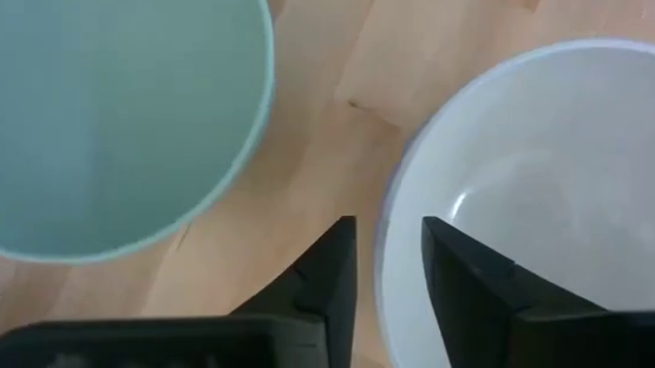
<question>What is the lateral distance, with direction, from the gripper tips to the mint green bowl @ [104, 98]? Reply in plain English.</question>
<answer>Should be 5.6 in left.</answer>
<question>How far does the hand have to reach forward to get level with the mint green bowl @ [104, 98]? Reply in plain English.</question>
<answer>3.9 in ahead.</answer>
